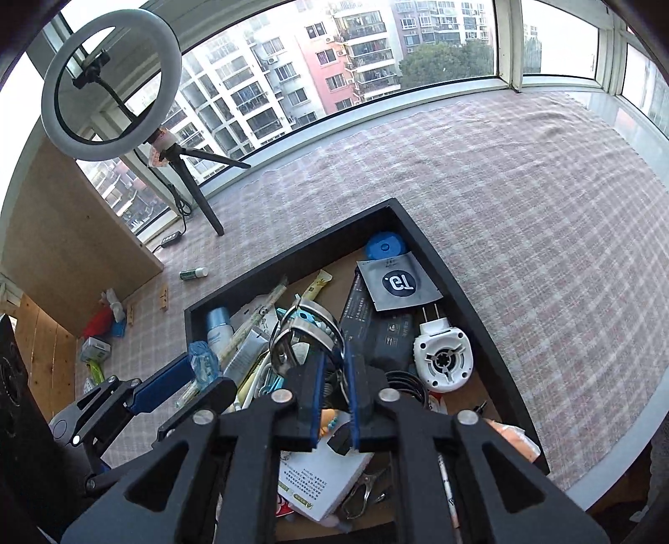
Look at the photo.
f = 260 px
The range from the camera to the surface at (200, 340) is 11.9 inches.
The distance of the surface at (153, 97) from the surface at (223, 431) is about 17.3 inches.
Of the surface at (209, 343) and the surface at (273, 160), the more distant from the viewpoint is the surface at (273, 160).
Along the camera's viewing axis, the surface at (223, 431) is 2.5 inches out.
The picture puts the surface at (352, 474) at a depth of 6.6 inches.
